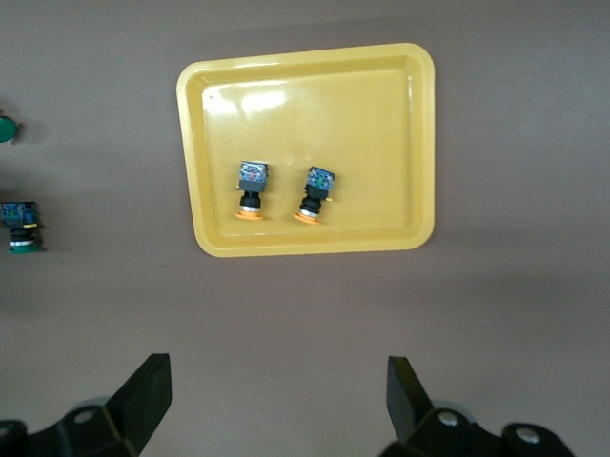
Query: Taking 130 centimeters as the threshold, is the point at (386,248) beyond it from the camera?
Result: Nope
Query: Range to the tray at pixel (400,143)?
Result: Around 50.4 centimeters
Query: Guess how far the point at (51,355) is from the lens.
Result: Around 62.7 centimeters
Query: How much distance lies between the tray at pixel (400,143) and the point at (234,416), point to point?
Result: Around 51.6 centimeters
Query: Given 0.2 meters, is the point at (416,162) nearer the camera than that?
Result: Nope
